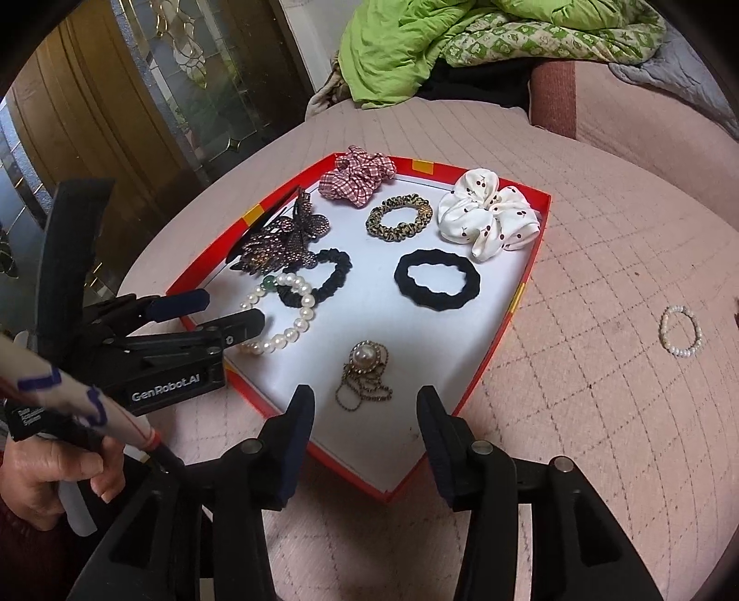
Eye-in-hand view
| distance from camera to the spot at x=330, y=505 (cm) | 13.0 |
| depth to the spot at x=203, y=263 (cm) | 25.4 |
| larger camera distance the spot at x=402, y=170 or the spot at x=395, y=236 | spot at x=402, y=170 |
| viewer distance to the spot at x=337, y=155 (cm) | 32.0 |
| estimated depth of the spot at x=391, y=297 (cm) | 19.5 |
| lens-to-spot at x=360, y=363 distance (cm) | 16.7 |
